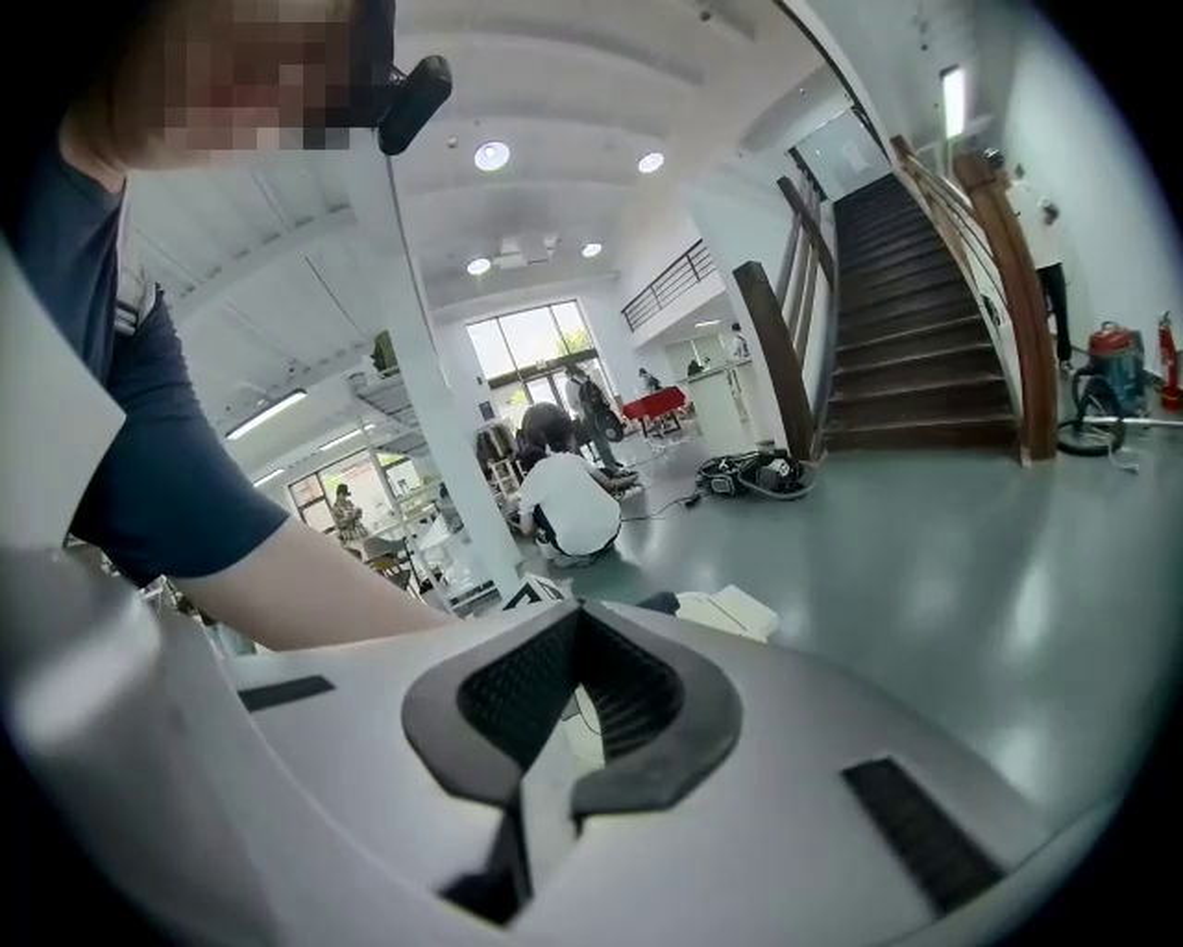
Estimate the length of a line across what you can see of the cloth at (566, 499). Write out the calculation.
Actual span ≈ 54.5 cm
Edges: (534, 467), (609, 542)
Apparent span = √((609 - 534)² + (542 - 467)²) = 106 px
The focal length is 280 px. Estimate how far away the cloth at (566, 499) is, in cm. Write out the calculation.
Depth = focal length · actual span / apparent span = 280 · 54.5 / 106 = 144.0 cm
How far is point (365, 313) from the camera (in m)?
2.13
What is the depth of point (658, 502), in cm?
197.3
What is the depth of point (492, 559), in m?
1.76
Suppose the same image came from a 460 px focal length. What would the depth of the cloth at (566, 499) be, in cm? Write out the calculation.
Depth = focal length · actual span / apparent span = 460 · 54.5 / 106 = 236.5 cm
